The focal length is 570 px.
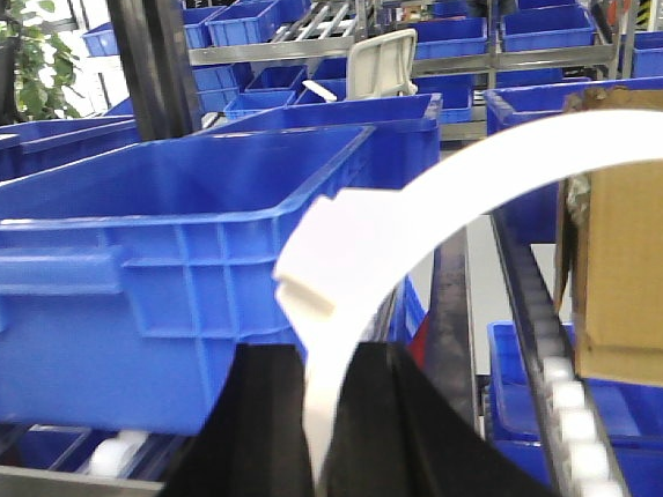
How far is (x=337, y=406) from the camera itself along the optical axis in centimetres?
9.4

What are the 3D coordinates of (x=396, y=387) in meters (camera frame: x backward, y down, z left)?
(-0.098, 0.024, -0.011)

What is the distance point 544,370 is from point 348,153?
238 mm

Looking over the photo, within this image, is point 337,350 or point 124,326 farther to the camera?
point 124,326

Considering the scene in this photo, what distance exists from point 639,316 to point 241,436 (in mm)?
389

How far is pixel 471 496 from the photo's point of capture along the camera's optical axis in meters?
0.071

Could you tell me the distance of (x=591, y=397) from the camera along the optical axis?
0.417 metres

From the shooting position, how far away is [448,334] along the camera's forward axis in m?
0.526

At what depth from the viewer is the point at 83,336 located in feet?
1.282

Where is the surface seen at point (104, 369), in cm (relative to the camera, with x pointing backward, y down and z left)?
(-39.8, 8.4, 15.7)

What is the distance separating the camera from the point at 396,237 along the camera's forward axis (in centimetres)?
9.8

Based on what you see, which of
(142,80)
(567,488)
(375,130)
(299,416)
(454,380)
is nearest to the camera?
(299,416)

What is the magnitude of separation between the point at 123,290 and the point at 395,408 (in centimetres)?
30.0

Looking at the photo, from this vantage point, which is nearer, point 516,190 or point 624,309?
point 516,190

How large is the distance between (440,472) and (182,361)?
327 mm

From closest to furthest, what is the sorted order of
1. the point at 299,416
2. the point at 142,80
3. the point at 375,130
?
the point at 299,416 < the point at 375,130 < the point at 142,80

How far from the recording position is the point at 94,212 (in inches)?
24.96

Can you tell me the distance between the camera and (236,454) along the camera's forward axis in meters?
0.082

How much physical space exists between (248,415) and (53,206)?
55.9cm

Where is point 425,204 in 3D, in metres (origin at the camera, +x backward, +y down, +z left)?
(-0.098, -0.008, -0.016)

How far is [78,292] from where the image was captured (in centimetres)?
36.1

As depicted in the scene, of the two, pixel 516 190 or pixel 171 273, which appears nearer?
pixel 516 190

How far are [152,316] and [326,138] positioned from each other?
39.6 cm
